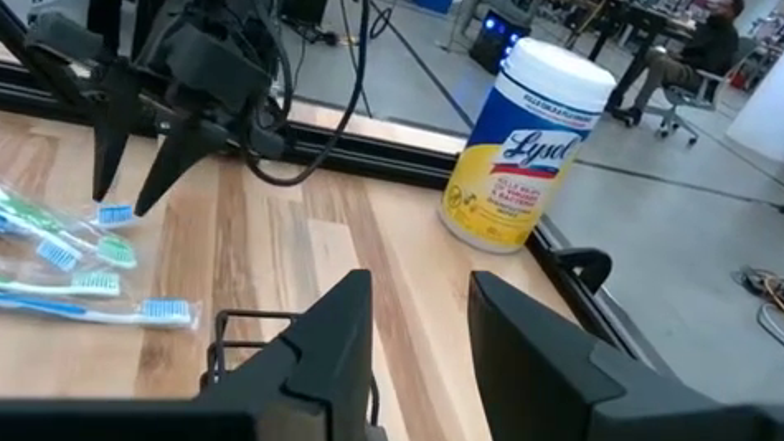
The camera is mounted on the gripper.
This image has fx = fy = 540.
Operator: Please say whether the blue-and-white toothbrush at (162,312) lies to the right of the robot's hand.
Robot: no
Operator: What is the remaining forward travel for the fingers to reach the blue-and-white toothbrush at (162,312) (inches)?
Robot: roughly 8.9 inches
